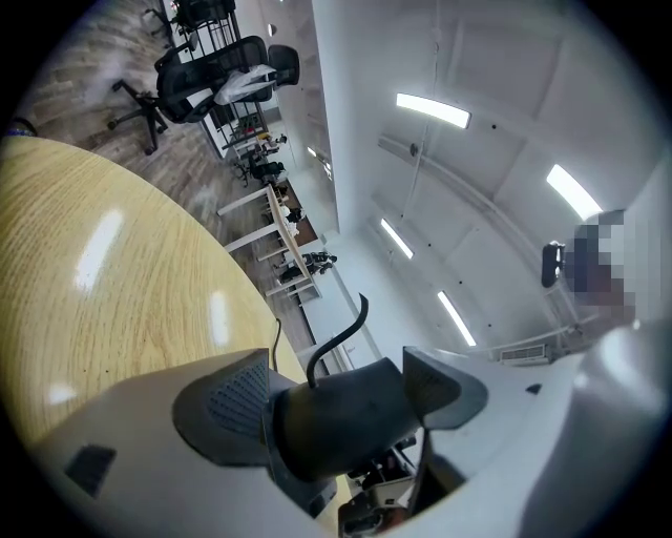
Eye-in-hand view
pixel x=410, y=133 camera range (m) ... 2.48
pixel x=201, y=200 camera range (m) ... 1.57
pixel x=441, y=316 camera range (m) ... 4.05
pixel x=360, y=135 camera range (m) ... 3.18
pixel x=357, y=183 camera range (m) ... 4.35
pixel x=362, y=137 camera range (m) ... 3.25
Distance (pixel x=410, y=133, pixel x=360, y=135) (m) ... 1.26
